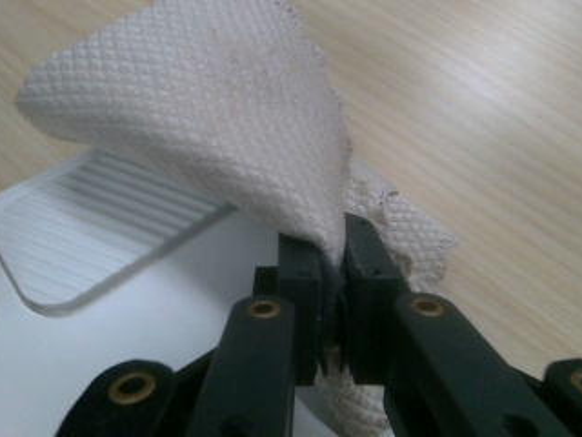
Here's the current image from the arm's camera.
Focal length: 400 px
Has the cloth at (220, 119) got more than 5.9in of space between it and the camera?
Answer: No
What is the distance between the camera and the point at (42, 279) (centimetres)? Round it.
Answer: Roughly 10cm.
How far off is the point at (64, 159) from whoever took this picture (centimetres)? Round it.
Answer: The point at (64, 159) sits about 15cm away.
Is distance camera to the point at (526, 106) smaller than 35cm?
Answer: Yes
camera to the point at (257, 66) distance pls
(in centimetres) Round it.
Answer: I'd estimate 9cm.
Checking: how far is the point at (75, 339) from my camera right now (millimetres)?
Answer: It's 103mm away.
